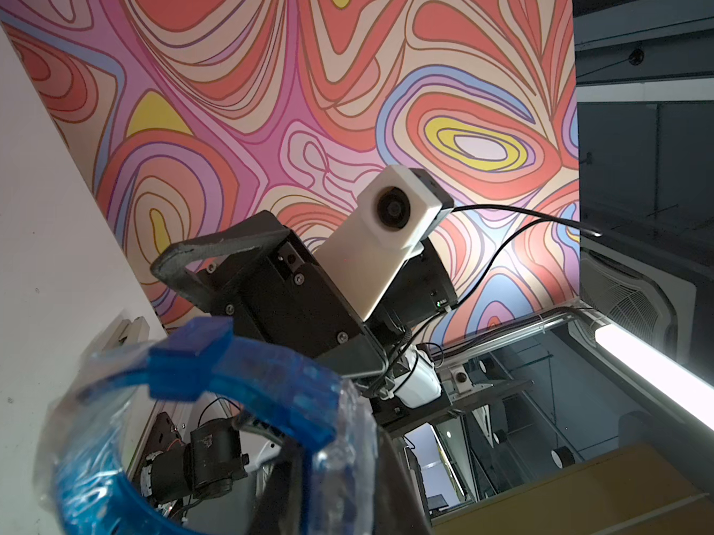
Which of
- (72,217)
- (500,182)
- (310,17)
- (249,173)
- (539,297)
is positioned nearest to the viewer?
(72,217)

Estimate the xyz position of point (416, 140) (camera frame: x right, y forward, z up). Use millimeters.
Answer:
(113, 695, 233)

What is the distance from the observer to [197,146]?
2.098ft

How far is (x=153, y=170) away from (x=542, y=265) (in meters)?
0.830

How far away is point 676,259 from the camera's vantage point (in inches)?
74.37

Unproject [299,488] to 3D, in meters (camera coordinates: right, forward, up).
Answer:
(-0.012, 0.073, -0.041)

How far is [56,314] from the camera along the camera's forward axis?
16.93 inches

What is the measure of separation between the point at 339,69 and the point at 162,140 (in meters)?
0.347

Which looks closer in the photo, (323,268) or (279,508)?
(279,508)

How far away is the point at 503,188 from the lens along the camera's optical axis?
0.757 m

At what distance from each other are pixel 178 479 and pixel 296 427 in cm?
51.0

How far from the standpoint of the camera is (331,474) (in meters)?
0.076

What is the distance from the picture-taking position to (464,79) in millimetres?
666

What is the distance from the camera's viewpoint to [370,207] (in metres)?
0.203

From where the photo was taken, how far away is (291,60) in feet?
2.004

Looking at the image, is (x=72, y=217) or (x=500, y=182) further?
(x=500, y=182)

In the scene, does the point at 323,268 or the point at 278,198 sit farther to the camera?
the point at 278,198

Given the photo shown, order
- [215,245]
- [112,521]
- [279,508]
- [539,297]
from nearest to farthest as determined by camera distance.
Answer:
[279,508], [112,521], [215,245], [539,297]

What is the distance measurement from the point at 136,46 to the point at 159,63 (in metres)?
0.044

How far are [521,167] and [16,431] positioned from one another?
85.4 centimetres

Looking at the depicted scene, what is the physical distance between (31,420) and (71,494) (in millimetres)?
394

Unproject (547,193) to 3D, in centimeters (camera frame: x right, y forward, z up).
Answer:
(39.3, 77.5, 14.7)

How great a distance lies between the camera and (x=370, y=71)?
63.7 centimetres
